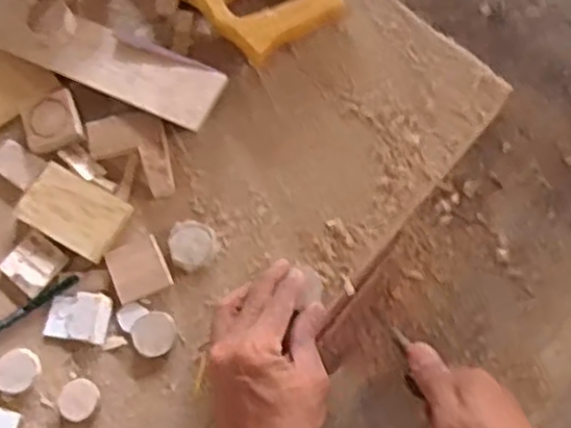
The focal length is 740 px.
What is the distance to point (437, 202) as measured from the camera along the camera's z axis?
4.453ft

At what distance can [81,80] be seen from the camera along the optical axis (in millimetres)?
590

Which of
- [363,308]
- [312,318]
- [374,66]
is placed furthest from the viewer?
[363,308]

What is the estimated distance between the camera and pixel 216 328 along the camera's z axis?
527 mm

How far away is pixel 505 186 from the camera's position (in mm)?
1360

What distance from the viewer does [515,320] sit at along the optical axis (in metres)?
1.30

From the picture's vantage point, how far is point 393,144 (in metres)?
0.59

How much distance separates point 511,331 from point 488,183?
270mm

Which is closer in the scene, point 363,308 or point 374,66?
point 374,66

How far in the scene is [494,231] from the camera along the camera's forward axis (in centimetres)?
134.1

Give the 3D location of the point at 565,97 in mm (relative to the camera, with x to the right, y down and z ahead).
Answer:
(534, -223, 1408)

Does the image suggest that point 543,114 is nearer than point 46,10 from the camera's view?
No

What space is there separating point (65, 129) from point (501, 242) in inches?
37.17

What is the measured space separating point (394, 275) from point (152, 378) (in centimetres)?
83.1

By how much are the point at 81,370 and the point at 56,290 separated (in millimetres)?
63

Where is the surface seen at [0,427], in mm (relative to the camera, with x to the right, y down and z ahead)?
(-204, 153, 537)

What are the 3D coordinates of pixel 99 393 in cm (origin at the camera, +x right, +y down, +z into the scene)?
(-13.6, 13.1, 54.7)

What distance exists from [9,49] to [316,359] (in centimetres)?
35.9

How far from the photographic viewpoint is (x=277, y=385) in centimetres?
48.8

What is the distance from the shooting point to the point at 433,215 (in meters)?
1.35

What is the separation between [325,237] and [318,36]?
6.71 inches

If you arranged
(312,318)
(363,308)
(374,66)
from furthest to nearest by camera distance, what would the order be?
(363,308), (374,66), (312,318)

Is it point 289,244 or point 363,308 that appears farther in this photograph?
point 363,308
